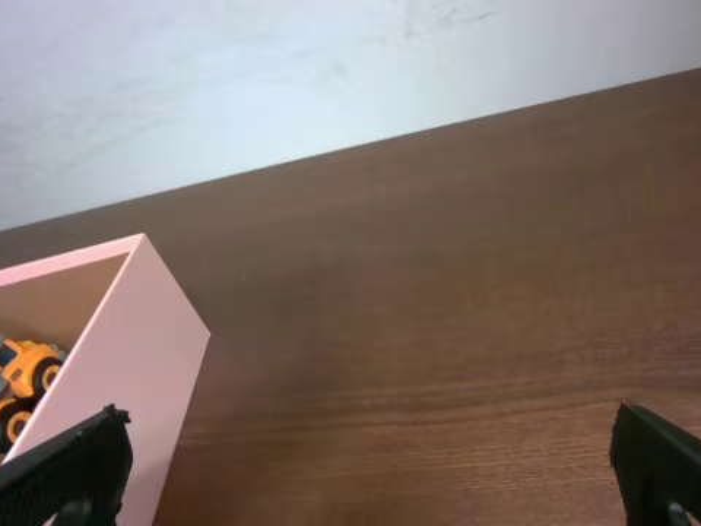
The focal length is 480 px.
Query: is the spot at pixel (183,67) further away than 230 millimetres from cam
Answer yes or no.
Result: yes
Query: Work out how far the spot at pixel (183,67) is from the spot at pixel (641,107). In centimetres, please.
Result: approximately 51.1 centimetres
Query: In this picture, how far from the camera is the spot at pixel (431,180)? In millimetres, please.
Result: approximately 481 millimetres
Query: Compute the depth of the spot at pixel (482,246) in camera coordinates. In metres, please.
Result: approximately 0.378 metres
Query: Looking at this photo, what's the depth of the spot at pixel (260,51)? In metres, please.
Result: approximately 0.538 metres
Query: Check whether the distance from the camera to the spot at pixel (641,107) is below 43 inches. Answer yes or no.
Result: yes
